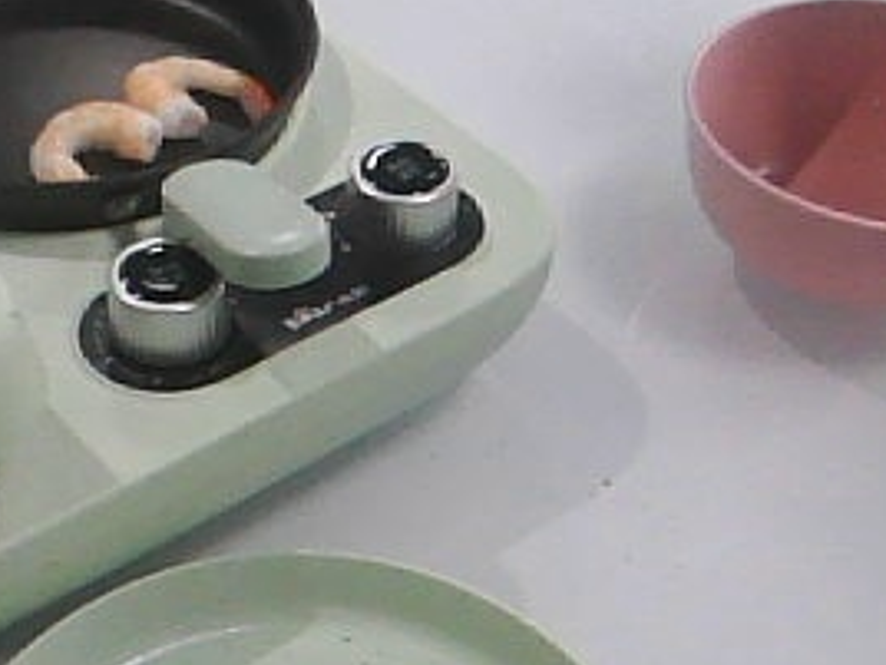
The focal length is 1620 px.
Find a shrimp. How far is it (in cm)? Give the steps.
Position in the image: (94, 127)
Endpoints: (30, 157), (157, 119)
Apparent size = sqrt((157 - 30)**2 + (157 - 119)**2) = 133 px
Physical size ~ 4.2 cm
Distance = focal length * physical size / apparent size = 1620 * 4.2 / 133 = 51.2 cm
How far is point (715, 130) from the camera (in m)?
0.558
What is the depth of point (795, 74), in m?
0.580
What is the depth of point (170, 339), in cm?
43.9
